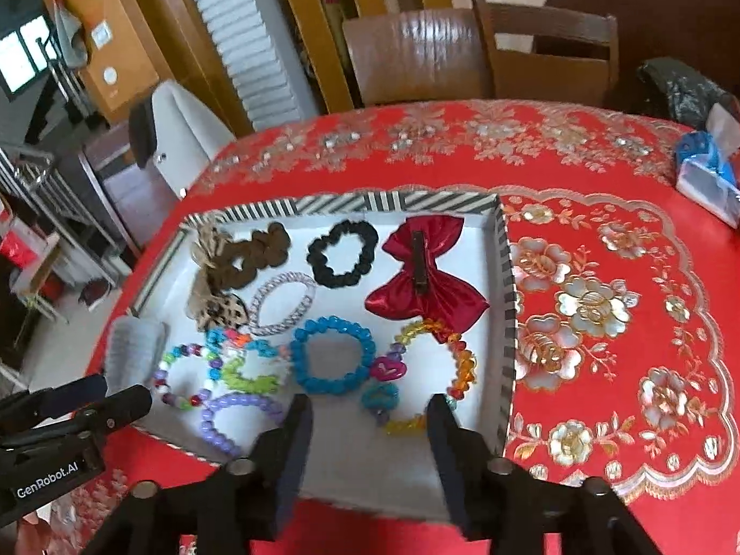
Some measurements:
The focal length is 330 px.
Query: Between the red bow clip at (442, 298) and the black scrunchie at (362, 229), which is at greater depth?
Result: That's the black scrunchie.
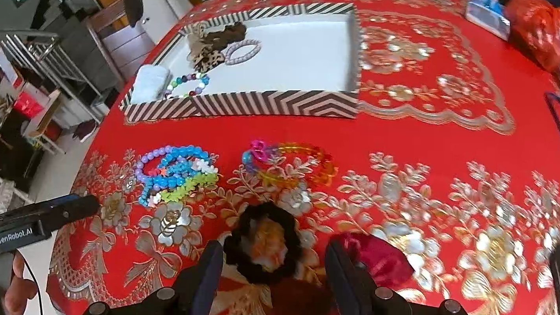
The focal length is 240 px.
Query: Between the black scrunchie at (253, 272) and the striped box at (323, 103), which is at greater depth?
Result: That's the striped box.
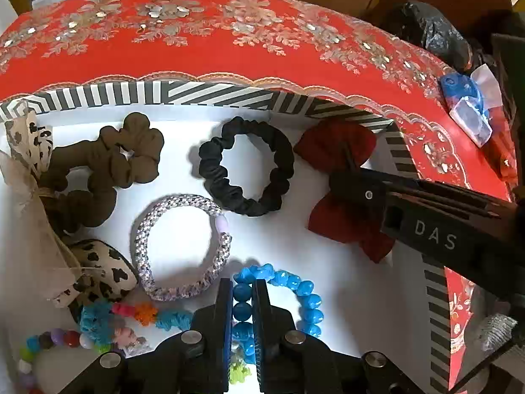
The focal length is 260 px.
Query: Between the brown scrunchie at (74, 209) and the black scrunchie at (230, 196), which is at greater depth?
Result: That's the black scrunchie.
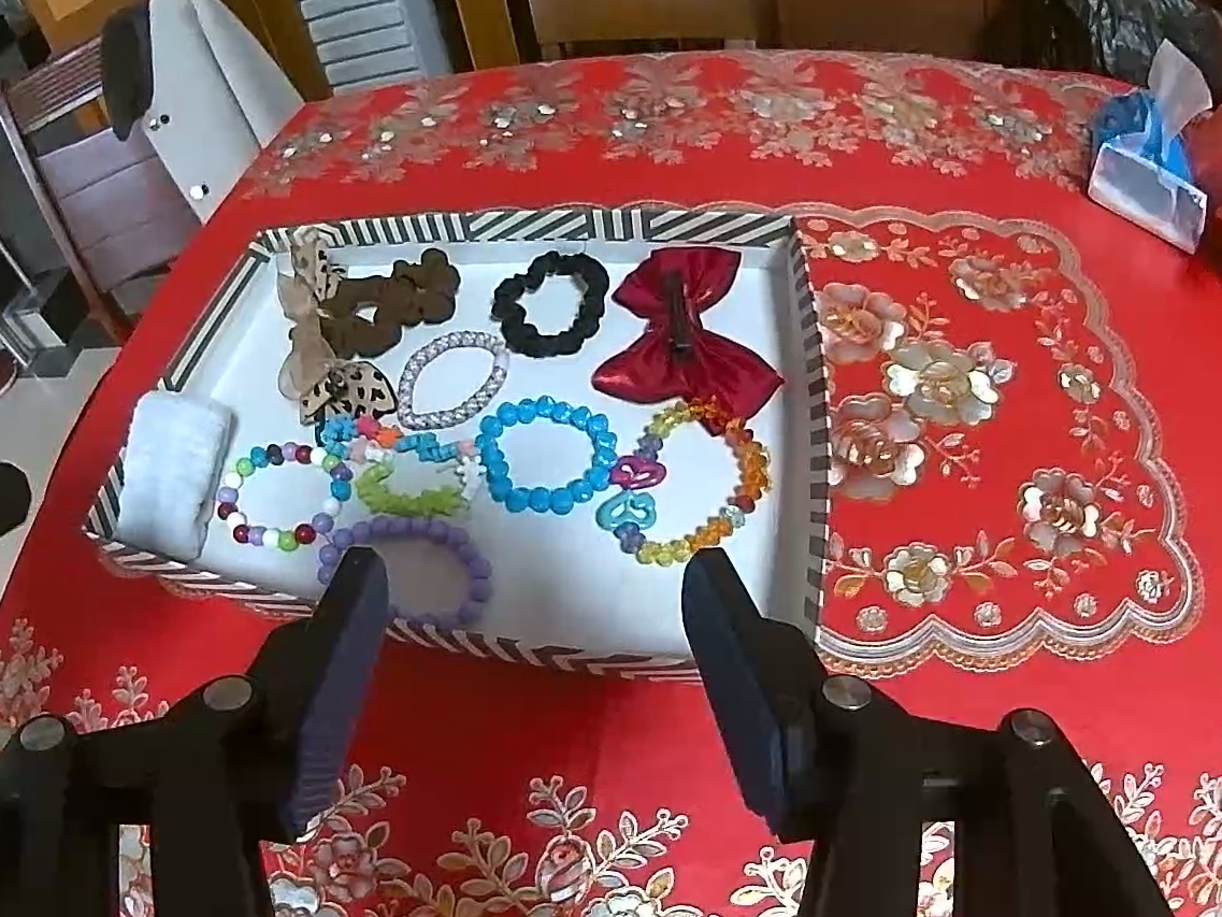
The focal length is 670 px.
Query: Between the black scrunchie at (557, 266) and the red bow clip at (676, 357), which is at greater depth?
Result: That's the black scrunchie.
